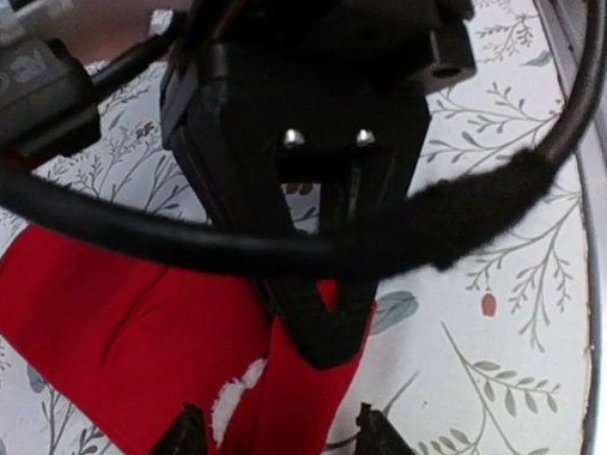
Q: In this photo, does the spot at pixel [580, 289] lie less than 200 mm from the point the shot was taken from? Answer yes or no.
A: Yes
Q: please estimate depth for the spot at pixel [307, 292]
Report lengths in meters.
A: Approx. 0.103 m
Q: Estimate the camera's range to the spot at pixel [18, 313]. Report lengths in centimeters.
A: Approx. 16.4 cm
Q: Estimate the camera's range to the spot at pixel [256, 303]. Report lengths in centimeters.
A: Approx. 13.9 cm
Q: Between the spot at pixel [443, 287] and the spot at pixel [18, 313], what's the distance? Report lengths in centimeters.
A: Approx. 19.2 cm
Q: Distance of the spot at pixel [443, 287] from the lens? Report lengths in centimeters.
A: Approx. 13.5 cm
